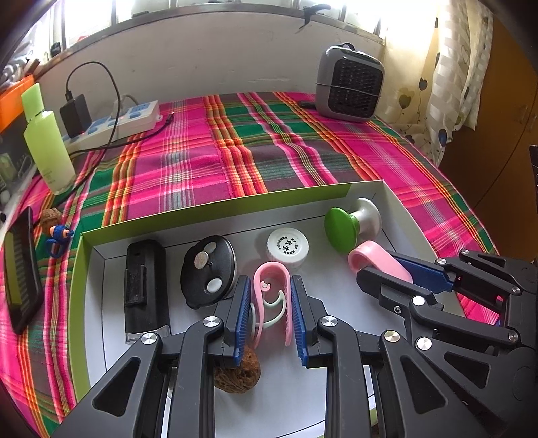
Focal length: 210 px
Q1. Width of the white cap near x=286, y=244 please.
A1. Probably around 2.6 cm.

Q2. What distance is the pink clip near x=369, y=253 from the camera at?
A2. I'd estimate 12.3 cm.

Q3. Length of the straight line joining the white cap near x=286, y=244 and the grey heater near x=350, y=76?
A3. Just about 29.7 cm.

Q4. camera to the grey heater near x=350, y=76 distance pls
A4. I'd estimate 24.2 cm.

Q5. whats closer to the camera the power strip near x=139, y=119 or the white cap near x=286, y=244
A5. The white cap, I think.

